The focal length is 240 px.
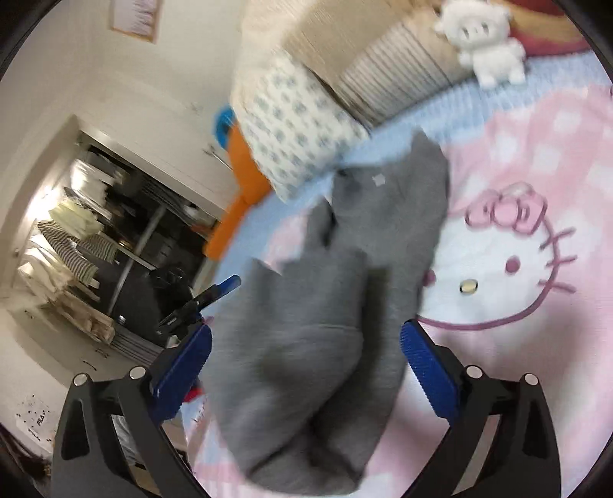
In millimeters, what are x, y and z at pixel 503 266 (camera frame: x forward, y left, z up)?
(108, -125, -7)

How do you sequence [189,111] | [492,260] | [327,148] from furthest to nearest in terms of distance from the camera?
1. [189,111]
2. [327,148]
3. [492,260]

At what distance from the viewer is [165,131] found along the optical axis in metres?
1.385

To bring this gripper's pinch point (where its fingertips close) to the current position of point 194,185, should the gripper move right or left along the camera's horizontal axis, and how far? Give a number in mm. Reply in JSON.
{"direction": "left", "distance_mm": 818}

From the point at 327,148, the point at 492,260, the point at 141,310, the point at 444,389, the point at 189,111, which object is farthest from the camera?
the point at 141,310

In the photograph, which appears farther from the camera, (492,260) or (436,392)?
(492,260)

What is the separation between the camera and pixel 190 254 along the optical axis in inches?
119.34

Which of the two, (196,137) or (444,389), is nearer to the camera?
(444,389)

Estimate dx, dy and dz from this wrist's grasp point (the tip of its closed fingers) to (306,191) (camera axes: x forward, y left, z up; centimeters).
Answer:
(53.3, -0.2, 22.2)

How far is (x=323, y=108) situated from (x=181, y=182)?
138.4 cm

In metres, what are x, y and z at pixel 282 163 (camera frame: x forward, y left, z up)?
(0.679, 0.070, 0.280)

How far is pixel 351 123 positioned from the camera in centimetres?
50.8

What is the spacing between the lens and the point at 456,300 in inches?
5.16

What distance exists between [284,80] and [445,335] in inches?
25.94

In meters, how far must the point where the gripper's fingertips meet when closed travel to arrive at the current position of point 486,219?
0.142

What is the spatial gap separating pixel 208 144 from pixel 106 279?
228.7 centimetres

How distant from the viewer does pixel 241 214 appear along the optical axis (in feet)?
4.579

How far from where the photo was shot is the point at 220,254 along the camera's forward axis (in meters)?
1.332

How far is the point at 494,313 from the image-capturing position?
0.333ft

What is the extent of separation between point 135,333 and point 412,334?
128.78 inches

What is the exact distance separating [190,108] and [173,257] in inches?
85.39

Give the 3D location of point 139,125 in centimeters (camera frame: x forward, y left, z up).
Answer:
(127.0, 127.8, 100.6)

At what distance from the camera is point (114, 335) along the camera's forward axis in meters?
2.064

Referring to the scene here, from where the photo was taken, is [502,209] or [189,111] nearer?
[502,209]

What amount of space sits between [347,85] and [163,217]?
3189 millimetres

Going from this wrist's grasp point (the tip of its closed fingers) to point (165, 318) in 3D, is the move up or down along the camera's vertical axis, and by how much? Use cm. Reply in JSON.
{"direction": "down", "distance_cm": 5.4}

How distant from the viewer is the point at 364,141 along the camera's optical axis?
49.6 centimetres
